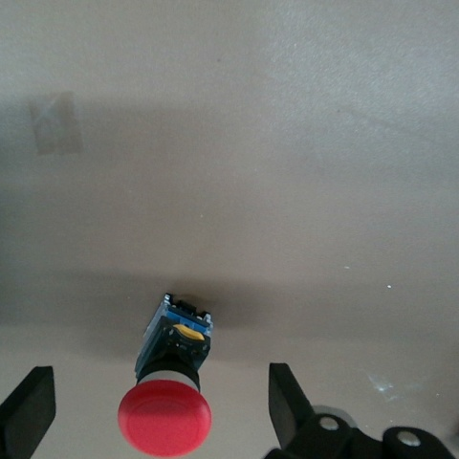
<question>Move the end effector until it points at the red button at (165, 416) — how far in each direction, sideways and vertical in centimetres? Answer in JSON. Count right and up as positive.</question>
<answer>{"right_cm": 0.2, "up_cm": -0.9}</answer>
